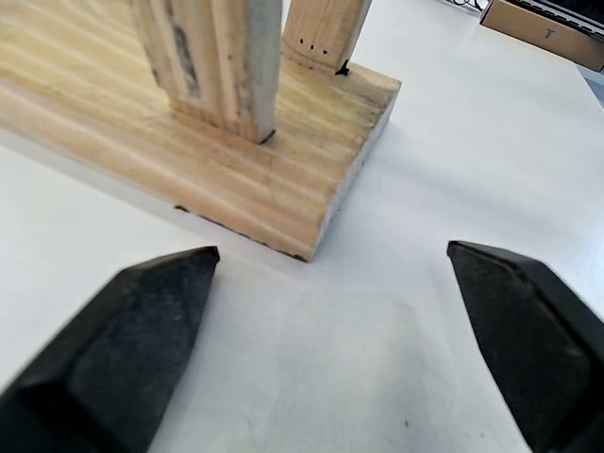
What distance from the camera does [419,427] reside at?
85 mm

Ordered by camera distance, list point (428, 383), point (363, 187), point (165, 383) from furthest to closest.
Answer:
point (363, 187) > point (428, 383) > point (165, 383)

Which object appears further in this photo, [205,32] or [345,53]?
[345,53]

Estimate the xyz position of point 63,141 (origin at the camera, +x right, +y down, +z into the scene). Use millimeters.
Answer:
(-100, -40, 114)

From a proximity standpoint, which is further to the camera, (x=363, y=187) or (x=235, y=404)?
(x=363, y=187)

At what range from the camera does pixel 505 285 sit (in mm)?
70

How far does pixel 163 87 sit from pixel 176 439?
119 millimetres

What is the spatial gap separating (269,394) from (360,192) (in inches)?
4.10

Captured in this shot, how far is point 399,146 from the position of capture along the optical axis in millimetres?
189

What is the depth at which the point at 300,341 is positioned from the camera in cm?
9.3

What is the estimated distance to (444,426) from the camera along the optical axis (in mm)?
87

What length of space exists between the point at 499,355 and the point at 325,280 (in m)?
0.058

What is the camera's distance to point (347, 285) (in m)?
0.110

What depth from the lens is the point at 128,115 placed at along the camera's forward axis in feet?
0.362

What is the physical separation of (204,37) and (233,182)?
0.146 ft

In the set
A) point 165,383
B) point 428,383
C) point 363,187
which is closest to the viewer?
point 165,383

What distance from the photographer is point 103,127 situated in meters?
0.107

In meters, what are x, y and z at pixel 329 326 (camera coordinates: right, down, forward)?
(0.005, 0.029, 0.099)

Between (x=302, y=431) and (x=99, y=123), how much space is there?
126mm

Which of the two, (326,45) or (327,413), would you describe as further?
(326,45)

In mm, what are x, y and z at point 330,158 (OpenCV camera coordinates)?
(7, -36, 122)

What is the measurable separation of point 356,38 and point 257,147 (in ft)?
0.344

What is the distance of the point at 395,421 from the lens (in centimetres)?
8.5
